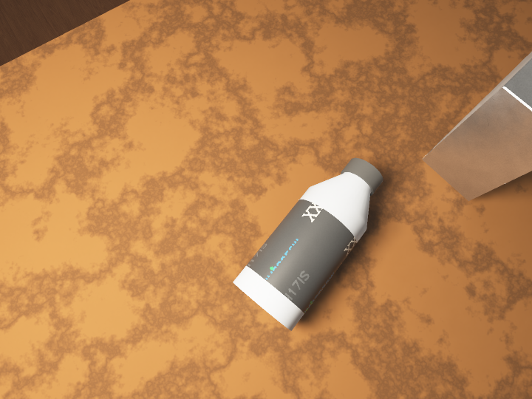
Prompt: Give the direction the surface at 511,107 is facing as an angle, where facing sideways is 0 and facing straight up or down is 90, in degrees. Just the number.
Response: 0

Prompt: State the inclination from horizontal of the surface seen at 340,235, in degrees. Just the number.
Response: 29

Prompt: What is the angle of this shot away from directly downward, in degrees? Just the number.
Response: 15

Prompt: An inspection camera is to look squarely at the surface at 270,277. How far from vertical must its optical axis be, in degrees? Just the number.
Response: 15

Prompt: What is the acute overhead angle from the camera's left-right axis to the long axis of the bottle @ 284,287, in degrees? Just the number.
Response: 51

